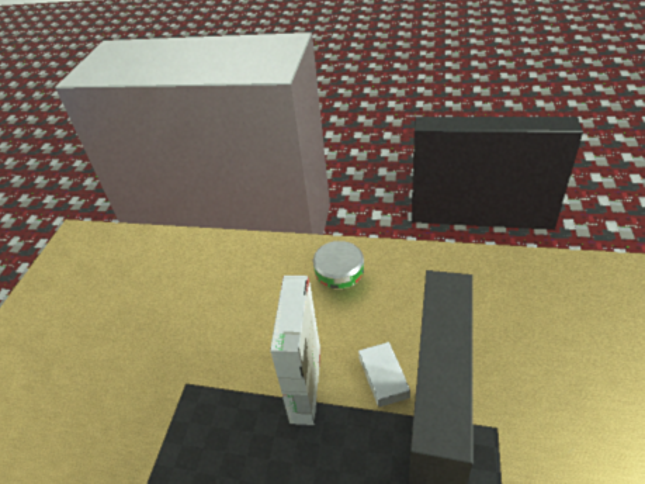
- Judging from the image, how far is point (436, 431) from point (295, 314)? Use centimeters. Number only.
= 23.3
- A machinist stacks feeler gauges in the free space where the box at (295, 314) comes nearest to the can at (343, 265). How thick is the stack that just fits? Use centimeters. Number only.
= 12.2
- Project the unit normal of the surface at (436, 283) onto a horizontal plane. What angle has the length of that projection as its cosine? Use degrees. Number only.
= 90
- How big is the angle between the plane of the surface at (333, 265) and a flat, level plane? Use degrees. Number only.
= 0
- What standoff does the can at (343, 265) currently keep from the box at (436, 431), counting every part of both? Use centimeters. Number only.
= 20.3
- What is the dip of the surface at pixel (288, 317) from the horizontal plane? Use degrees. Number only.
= 0
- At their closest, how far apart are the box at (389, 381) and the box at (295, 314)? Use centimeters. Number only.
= 5.7
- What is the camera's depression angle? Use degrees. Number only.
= 45
